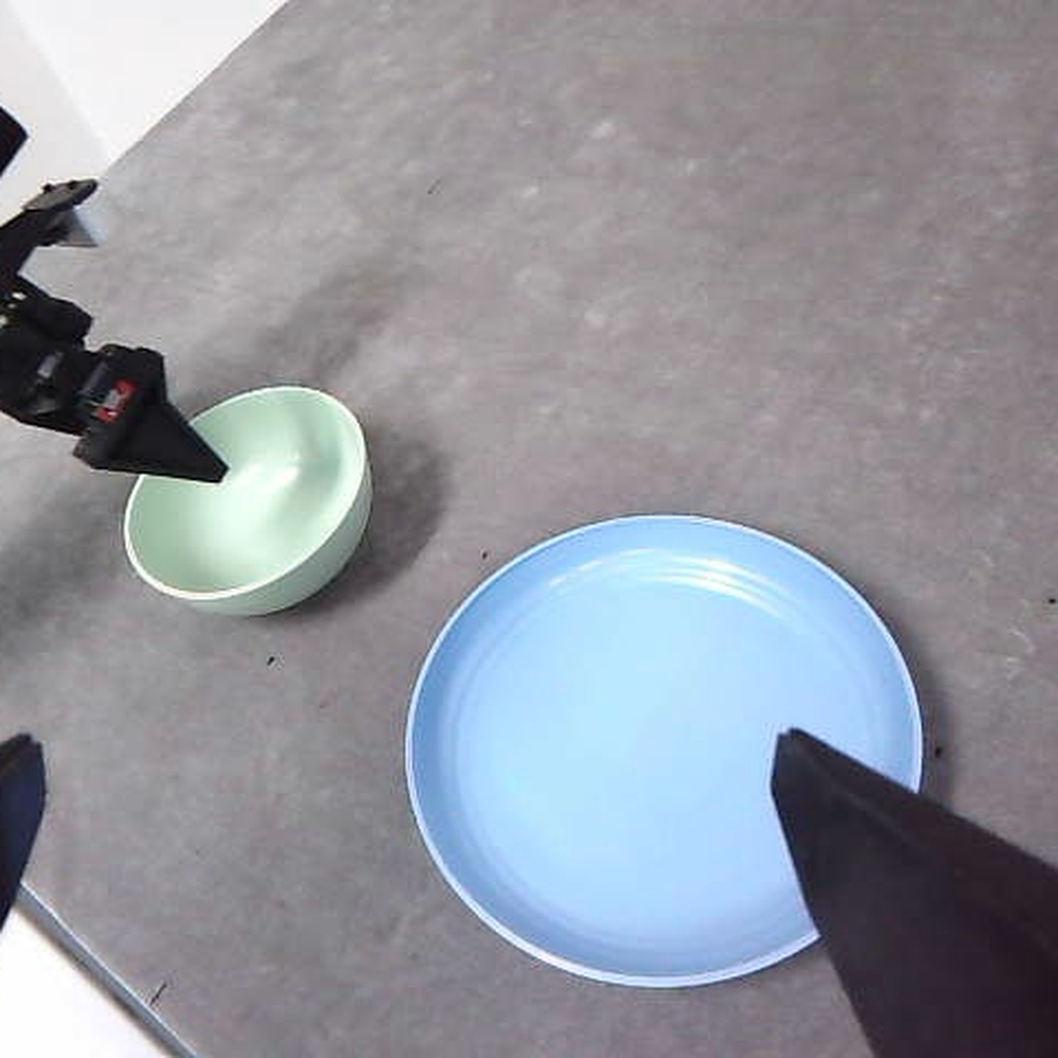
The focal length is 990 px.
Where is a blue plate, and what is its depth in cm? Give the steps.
Location: (607, 693)
Edges: (518, 946), (790, 545)
Size in pixels = √((790 − 518)² + (946 − 545)²) = 485 px
Actual size ≈ 19.8 cm
Distance from the camera = focal length × actual size / size in pixels = 990 × 19.8 / 485 = 40.4 cm
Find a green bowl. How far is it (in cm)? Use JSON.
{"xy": [245, 545], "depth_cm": 55.5}
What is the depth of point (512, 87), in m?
0.742
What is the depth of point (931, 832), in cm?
9.4
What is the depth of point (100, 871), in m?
0.466
